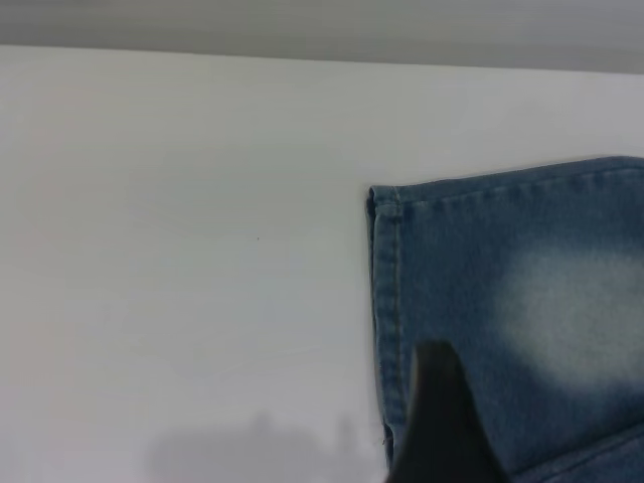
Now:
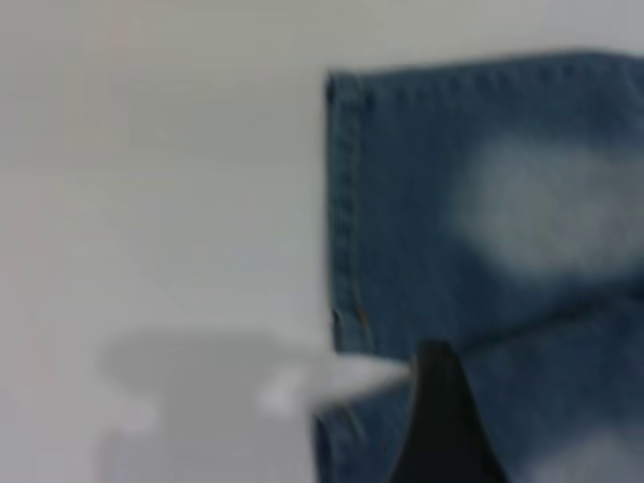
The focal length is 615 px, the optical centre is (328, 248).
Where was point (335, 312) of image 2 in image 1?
[388, 428]
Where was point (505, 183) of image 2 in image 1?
[546, 291]
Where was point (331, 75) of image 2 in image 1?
[372, 190]
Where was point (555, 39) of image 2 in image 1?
[582, 150]
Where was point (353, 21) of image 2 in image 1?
[389, 140]
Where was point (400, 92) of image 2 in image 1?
[437, 204]
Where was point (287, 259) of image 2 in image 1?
[334, 372]
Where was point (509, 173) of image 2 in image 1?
[549, 281]
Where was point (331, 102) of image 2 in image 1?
[371, 216]
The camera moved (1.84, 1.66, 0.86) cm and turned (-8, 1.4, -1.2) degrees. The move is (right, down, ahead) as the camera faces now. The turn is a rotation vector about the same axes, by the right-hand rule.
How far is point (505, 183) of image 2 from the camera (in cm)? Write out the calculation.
In image 1: (546, 291)
Lens distortion: small
Corrected for the turn = (546, 291) rotated by (8, -1.4, 1.2) degrees = (529, 209)
Parallax in y = 209 − 183 = 26 px
Pixels from centre = 209 − 248 = -39 px
Depth = (focal length × move down − pixels from centre × move ahead) / parallax = (615 × 1.66 − (-39) × 0.86) / 26 = (1020.9 − (-33.54)) / 26 = 1054.44 / 26 = 40.6 cm
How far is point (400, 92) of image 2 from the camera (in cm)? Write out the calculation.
In image 1: (437, 204)
Lens distortion: small
Corrected for the turn = (437, 204) rotated by (8, -1.4, 1.2) degrees = (425, 119)
Parallax in y = 119 − 92 = 27 px
Pixels from centre = 119 − 248 = -129 px
Depth = (focal length × move down − pixels from centre × move ahead) / parallax = (615 × 1.66 − (-129) × 0.86) / 27 = (1020.9 − (-110.94)) / 27 = 1131.84 / 27 = 41.9 cm
